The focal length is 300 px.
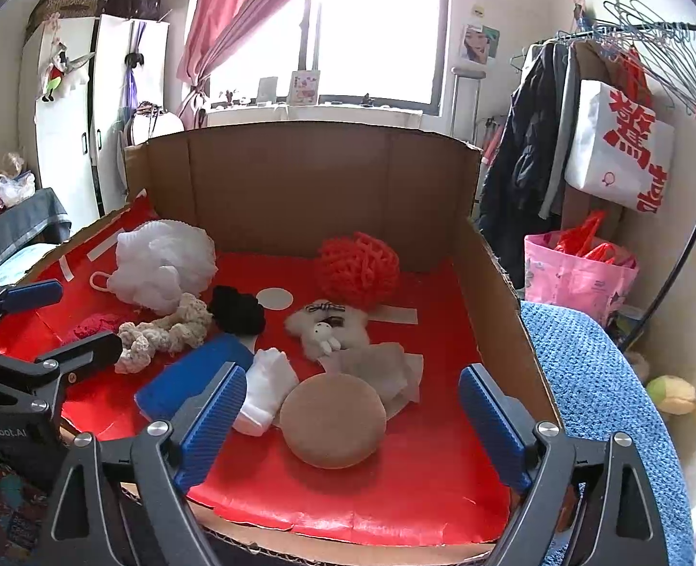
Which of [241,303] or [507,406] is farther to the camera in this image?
[241,303]

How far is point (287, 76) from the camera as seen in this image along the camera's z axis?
1516 mm

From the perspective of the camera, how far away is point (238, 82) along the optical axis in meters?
1.557

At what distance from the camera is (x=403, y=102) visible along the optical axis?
1487 mm

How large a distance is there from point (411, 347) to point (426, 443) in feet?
0.265

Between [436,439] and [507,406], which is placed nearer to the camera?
[507,406]

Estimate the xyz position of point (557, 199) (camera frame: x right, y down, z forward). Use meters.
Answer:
(0.620, -0.252, 0.698)

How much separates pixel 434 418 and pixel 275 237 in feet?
0.762

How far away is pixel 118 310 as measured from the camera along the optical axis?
20.7cm

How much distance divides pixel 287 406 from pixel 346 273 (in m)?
0.109

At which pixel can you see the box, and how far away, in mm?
[498,287], 155 mm

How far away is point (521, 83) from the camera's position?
675 millimetres

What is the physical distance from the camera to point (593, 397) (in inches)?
6.36

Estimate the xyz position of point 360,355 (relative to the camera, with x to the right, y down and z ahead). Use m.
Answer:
(0.008, 0.046, 0.184)

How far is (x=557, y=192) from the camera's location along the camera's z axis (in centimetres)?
68.7

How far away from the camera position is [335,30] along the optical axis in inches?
52.15

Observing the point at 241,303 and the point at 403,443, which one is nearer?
the point at 403,443

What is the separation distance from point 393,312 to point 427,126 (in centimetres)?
156.6
